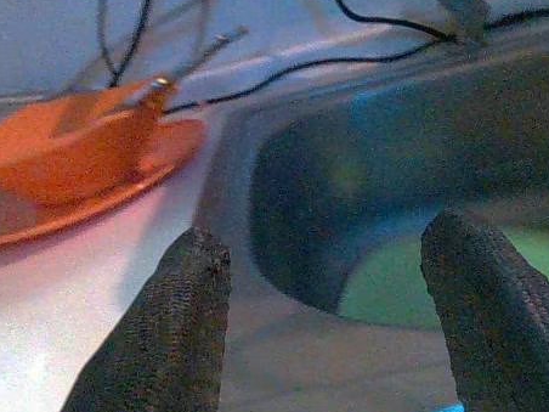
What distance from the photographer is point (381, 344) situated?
0.178 m

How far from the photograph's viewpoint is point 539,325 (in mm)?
64

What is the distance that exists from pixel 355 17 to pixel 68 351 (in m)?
0.421

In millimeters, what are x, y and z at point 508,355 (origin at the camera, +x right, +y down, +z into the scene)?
(33, 21, 67)

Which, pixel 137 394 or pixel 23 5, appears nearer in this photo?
pixel 137 394

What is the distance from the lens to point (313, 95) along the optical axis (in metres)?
0.515

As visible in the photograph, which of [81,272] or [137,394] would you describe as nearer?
[137,394]

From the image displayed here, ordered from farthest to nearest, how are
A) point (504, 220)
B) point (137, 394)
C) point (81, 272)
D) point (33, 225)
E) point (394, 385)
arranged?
point (504, 220) → point (33, 225) → point (81, 272) → point (394, 385) → point (137, 394)

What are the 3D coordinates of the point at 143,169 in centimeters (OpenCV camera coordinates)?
(-10.9, -3.0, 41.7)

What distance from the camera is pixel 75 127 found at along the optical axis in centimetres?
46.8

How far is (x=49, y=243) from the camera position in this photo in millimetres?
347

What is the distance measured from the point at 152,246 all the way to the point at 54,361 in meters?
0.097

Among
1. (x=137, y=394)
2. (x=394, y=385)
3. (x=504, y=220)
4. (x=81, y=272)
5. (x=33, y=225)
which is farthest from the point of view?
(x=504, y=220)

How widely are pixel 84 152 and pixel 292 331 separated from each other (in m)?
0.225

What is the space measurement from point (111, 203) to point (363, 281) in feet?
0.841

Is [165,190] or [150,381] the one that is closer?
[150,381]

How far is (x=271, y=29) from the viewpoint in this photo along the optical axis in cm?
55.8

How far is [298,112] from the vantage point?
488 mm

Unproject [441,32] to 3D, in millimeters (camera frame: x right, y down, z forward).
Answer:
(183, -190, 534)

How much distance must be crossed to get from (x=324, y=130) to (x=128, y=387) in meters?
0.446

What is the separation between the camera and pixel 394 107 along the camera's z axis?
0.497 m

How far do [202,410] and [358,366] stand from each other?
0.108 m

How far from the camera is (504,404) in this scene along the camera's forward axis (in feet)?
0.224
